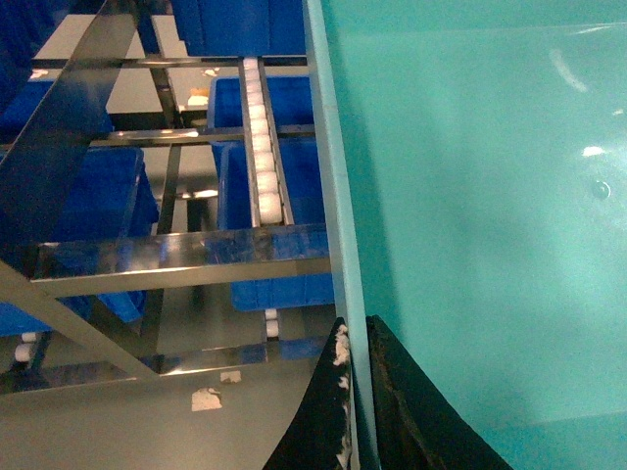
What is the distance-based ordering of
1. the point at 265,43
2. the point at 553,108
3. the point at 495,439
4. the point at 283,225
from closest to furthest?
the point at 495,439
the point at 553,108
the point at 283,225
the point at 265,43

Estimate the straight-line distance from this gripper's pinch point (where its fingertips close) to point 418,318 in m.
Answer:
0.090

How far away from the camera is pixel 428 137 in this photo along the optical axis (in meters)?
0.211

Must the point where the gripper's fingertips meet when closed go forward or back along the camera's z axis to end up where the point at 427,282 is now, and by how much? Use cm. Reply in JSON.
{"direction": "forward", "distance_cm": 8.8}

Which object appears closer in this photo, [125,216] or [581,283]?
[581,283]

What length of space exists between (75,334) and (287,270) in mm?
277

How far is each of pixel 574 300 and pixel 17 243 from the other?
15.68 inches

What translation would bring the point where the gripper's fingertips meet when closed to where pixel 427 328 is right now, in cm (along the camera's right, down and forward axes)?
(4.0, 1.6, 8.1)

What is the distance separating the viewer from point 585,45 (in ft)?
0.764

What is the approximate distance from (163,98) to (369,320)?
1125 millimetres

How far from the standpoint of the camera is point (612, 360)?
0.187 meters

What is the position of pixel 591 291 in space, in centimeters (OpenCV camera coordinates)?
(13.4, 2.4, 19.6)

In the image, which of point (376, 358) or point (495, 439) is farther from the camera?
point (495, 439)

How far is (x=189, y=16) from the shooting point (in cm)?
58.2

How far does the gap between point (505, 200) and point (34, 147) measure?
0.413 m

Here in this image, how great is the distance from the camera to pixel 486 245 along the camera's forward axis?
0.197m

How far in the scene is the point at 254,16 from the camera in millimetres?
585

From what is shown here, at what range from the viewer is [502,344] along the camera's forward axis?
184mm

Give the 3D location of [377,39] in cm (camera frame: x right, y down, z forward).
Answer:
(3.2, -11.5, 22.2)

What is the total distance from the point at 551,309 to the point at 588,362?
0.029 m

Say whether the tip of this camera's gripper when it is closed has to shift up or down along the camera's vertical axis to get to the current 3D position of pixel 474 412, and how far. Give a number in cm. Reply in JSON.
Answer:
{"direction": "down", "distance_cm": 5.3}

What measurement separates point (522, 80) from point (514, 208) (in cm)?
7.9

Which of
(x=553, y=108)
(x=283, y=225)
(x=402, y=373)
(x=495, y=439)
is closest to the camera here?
(x=402, y=373)

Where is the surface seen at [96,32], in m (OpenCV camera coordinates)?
(-0.327, -0.308, 0.574)

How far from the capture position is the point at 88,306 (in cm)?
44.8

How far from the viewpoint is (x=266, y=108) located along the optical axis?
1.813 ft
